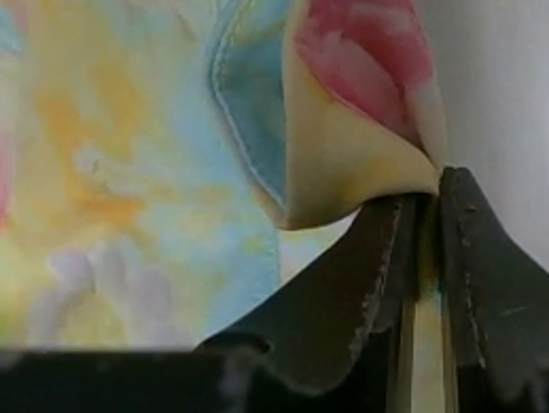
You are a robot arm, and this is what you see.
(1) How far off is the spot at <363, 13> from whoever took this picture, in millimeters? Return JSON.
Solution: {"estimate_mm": 153}
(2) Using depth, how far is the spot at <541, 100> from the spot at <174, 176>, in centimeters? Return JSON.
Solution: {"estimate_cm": 8.6}
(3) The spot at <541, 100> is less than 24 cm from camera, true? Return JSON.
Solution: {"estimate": true}
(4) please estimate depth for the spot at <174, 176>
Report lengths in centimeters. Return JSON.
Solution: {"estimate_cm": 19.0}
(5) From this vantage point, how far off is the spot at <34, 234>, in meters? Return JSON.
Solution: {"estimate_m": 0.207}
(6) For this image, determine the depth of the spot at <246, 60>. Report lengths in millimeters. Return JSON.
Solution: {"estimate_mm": 176}
